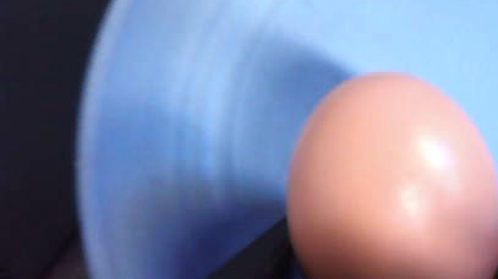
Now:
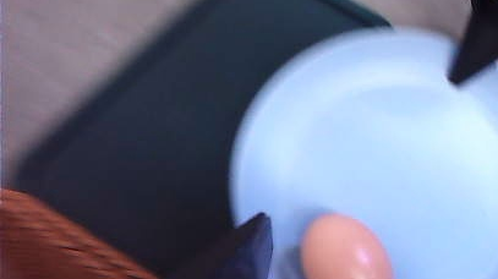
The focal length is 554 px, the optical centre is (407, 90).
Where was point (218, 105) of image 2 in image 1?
[63, 1]
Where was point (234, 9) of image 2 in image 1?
out of view
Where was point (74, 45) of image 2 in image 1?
out of view
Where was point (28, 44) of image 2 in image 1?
out of view
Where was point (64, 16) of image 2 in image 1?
out of view
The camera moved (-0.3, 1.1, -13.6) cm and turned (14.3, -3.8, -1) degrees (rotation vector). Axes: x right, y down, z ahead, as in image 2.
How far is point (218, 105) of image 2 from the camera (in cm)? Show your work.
In image 1: (63, 1)
Lens distortion: small
Without the rotation = (63, 1) rotated by (-14.3, 3.8, 1) degrees = (115, 136)
Shift in x = 115 - 218 = -103 px
Pixels from centre = 115 - 407 = -292 px
Depth = (focal length * move right - pixels from centre * move ahead) / shift = (554 * (-0.3) - (-292) * (-13.6)) / (-103) = (-166.2 - 3971.2) / (-103) = -4137.4 / (-103) = 40.2 cm
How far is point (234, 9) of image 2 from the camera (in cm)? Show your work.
In image 1: out of view, so can't triangulate
Estimated depth: about 45.7 cm
